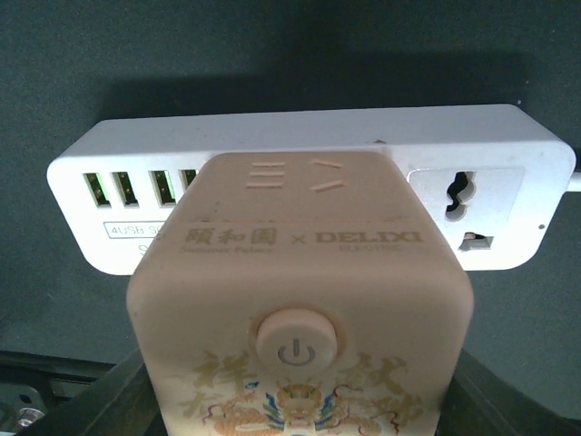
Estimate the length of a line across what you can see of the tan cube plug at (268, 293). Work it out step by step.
Physical size ≈ 5.5 cm
Opposite edges: (127, 293), (472, 293)
Size in the image = 472 - 127 = 345 px
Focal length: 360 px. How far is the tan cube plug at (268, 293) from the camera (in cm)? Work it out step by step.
Depth = focal length * physical size / size in the image = 360 * 5.5 / 345 = 5.7 cm
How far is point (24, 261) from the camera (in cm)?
17.0
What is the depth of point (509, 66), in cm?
11.3
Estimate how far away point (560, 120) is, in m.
0.122
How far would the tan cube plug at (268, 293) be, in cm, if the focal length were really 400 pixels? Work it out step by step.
Depth = focal length * physical size / size in the image = 400 * 5.5 / 345 = 6.4 cm
